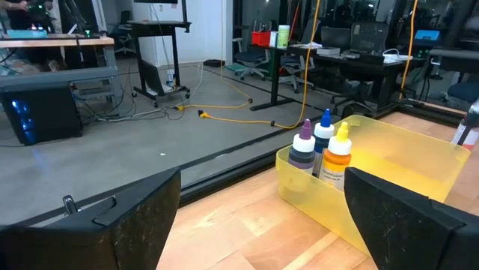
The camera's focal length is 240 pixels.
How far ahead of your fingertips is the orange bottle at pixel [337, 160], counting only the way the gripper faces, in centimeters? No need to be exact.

18 centimeters

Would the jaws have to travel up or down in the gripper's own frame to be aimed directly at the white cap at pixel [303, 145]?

down

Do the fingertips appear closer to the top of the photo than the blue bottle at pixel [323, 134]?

no

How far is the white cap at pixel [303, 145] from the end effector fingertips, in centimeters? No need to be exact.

21 centimeters

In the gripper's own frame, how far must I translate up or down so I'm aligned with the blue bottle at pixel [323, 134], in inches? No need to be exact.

down 2 inches

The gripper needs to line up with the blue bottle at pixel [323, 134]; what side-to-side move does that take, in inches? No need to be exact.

right 4 inches

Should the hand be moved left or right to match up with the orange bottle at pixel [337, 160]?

right

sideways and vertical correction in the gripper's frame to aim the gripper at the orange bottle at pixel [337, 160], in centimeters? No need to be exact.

right 11 centimeters / down 7 centimeters

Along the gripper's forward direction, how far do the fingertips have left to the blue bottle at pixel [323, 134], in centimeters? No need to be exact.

23 centimeters

